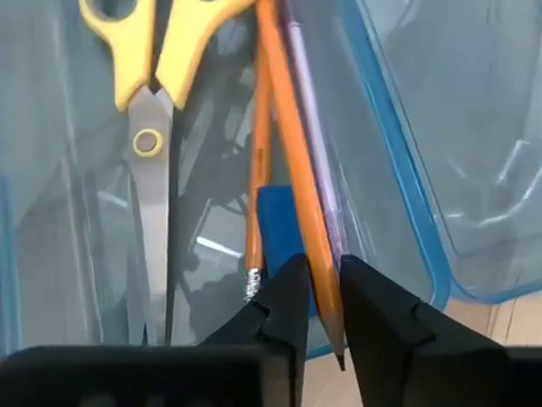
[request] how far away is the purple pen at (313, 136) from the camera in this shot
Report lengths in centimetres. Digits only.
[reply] 12.5
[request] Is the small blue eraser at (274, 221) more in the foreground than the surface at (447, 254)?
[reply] yes
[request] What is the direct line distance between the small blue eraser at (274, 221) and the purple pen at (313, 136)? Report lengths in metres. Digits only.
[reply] 0.032
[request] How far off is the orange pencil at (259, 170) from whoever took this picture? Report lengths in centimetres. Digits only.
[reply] 14.2
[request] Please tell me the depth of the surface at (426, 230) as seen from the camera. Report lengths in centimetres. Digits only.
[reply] 15.1
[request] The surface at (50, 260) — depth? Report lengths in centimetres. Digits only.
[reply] 13.6
